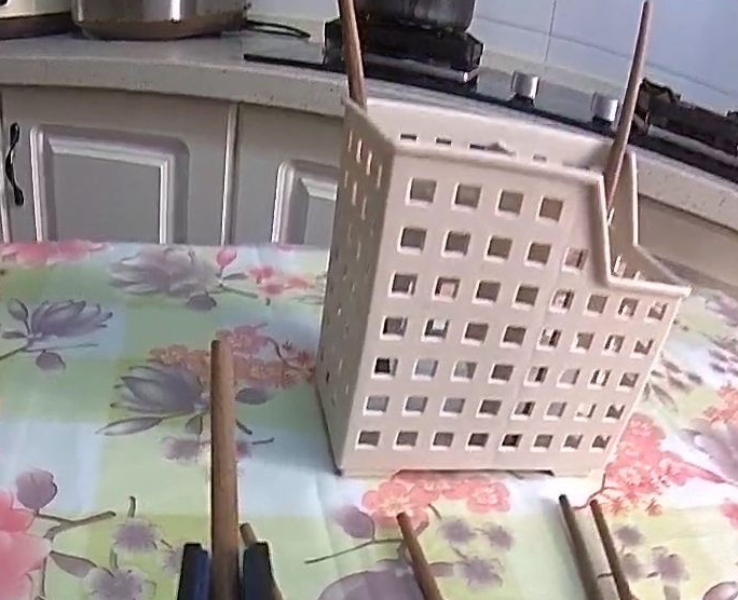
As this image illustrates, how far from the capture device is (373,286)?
243 mm

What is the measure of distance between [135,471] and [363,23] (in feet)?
2.66

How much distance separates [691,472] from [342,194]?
0.25 m

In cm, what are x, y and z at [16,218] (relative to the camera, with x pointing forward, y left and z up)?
(92.6, 53.5, 14.2)

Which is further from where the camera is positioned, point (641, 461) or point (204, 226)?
point (204, 226)

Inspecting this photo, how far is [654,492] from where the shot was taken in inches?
12.62

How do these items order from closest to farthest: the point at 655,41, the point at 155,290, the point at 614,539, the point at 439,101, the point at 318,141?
the point at 614,539
the point at 155,290
the point at 439,101
the point at 318,141
the point at 655,41

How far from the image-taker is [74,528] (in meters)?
0.23

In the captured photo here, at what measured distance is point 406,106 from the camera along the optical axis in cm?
29.3

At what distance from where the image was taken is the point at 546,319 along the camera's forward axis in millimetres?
265

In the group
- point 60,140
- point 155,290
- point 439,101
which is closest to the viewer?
point 155,290

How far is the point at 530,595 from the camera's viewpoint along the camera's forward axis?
24.5 centimetres

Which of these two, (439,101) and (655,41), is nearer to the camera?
(439,101)

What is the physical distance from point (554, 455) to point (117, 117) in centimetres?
73.3

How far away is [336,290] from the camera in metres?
0.30

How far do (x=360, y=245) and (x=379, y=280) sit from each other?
0.090 feet

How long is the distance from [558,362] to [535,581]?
0.09 m

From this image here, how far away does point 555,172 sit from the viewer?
0.23 metres

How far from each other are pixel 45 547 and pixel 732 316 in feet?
2.02

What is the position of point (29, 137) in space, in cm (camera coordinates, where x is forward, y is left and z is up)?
(86.1, 47.7, 25.3)

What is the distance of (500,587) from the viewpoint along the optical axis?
0.805 feet

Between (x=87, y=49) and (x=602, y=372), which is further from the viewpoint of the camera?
(x=87, y=49)

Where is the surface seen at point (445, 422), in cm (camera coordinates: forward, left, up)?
(28.1, -3.3, -5.1)
